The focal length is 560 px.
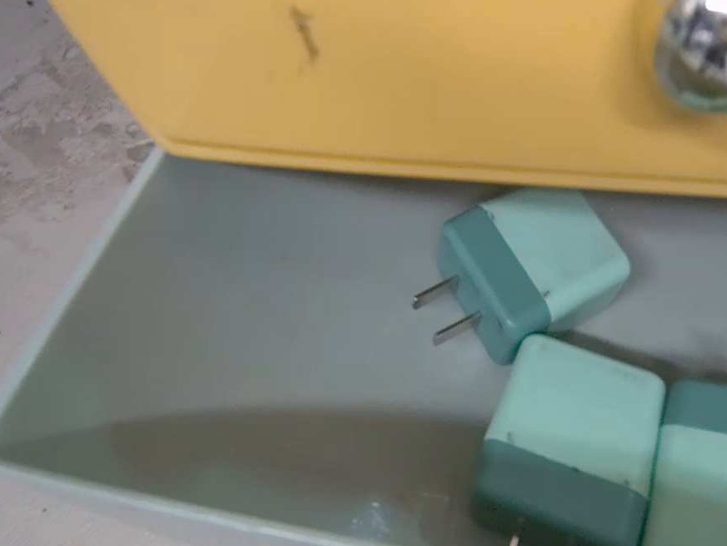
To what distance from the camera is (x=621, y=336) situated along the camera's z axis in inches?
6.45

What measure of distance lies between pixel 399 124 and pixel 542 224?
6.8cm

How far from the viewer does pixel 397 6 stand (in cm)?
9.5

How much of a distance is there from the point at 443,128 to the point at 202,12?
45 mm

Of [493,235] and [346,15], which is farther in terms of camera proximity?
[493,235]

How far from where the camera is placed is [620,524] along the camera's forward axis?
0.116m

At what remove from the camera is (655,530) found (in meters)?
0.114

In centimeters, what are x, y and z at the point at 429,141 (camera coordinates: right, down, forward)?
(1.4, -2.4, 11.1)

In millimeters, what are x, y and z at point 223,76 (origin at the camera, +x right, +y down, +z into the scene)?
(-25, -34, 118)

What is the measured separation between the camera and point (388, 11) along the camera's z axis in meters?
0.096

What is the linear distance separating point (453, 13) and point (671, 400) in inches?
3.92

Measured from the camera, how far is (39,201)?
0.290 m

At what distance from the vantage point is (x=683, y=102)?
0.067m

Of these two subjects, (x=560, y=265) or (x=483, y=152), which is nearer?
(x=483, y=152)

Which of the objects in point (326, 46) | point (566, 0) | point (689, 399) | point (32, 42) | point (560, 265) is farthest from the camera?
point (32, 42)

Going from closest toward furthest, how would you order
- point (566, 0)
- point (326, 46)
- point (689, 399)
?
point (566, 0)
point (326, 46)
point (689, 399)

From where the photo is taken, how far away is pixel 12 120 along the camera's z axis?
0.327 metres

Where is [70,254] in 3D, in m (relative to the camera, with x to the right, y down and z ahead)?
(-0.119, -0.006, 0.268)

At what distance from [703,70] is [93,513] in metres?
0.212

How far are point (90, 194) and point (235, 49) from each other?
0.199 m

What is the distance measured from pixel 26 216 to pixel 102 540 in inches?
5.90

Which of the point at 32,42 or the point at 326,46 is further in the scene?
the point at 32,42

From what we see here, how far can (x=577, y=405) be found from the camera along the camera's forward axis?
134mm
